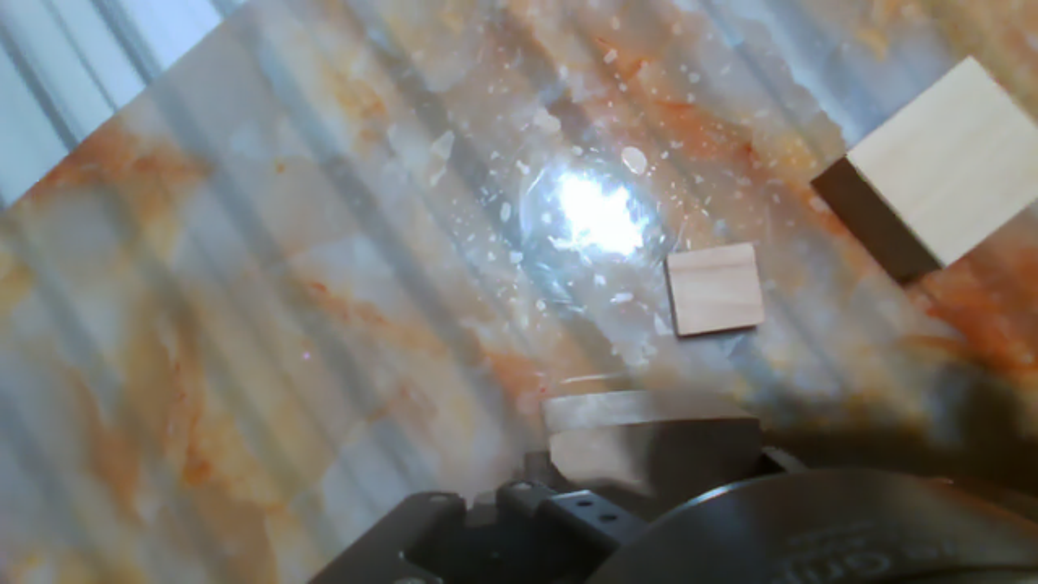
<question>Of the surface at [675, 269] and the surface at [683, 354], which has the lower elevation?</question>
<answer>The surface at [683, 354]</answer>
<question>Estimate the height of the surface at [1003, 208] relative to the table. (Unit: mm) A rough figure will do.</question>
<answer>47 millimeters</answer>
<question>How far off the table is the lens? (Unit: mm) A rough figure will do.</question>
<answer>292 millimeters</answer>
